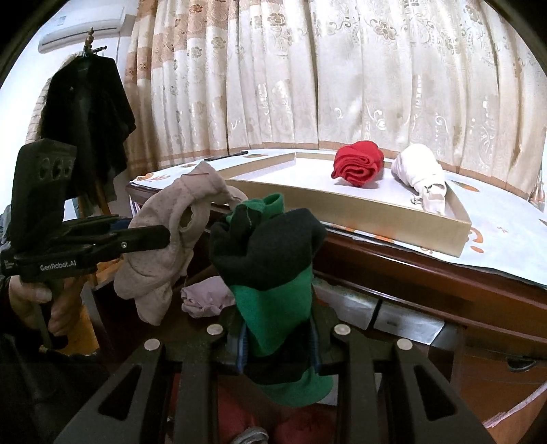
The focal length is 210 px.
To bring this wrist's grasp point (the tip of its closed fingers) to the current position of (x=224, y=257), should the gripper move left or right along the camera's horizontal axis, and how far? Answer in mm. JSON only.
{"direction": "left", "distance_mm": 22}

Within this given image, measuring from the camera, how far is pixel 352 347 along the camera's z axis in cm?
6.9

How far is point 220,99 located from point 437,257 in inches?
39.70

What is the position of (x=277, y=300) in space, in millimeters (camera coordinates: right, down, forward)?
(1, 26, 83)

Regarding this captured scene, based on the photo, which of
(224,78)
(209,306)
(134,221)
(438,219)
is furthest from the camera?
(224,78)

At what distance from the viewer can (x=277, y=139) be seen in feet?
2.65

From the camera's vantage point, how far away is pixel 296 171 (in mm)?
402

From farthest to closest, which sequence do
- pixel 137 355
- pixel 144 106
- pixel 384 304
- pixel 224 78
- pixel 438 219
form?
1. pixel 144 106
2. pixel 224 78
3. pixel 384 304
4. pixel 438 219
5. pixel 137 355

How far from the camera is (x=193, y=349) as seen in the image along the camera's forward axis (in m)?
0.07

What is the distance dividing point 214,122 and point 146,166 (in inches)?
35.33

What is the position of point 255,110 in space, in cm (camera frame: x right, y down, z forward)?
(-8.8, -52.7, 77.7)

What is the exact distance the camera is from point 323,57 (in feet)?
1.68

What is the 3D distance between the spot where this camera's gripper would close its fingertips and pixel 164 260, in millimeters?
99

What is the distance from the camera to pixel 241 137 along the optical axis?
888 mm

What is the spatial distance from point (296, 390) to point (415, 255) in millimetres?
132

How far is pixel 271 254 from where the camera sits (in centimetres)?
7.7

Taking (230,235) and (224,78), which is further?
(224,78)

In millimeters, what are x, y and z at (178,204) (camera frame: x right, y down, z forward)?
(-74, -23, 147)

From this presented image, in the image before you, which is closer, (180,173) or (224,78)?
(180,173)

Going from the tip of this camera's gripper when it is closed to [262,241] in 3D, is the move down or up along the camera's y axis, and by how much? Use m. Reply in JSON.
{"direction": "up", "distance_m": 0.034}

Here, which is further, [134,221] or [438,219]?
[134,221]

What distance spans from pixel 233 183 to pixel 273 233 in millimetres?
156

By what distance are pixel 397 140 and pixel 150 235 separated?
70.5cm

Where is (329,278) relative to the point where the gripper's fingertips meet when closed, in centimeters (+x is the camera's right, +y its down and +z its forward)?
(5.2, 0.7, 7.2)

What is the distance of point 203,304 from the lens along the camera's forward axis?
0.28 meters

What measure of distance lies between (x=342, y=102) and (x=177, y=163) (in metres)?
1.04

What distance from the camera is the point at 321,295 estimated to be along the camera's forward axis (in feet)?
0.92
